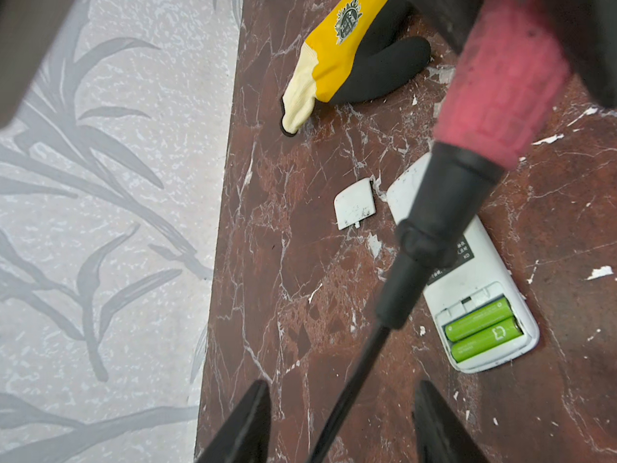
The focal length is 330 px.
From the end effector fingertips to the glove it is 281 mm.
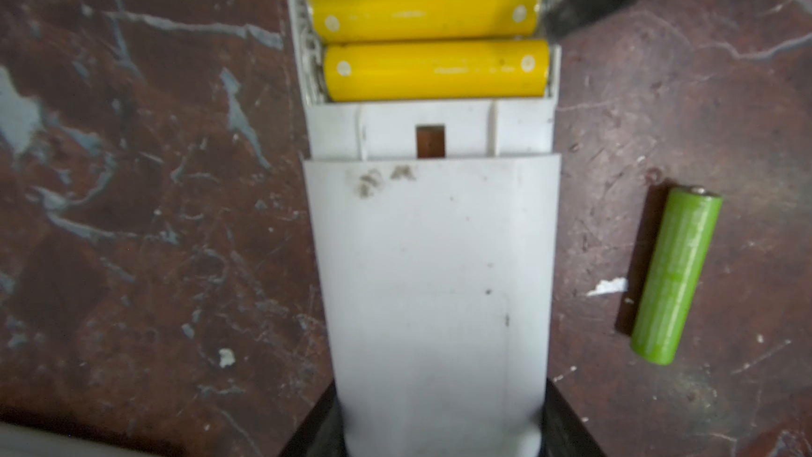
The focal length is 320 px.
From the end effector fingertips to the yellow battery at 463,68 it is 85 mm.
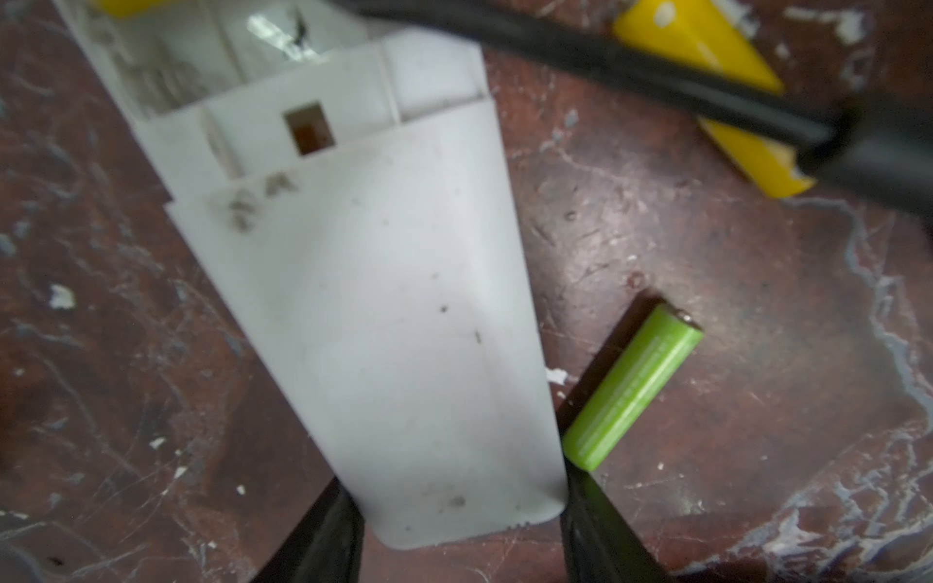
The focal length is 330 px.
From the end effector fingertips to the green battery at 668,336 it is 66 mm.
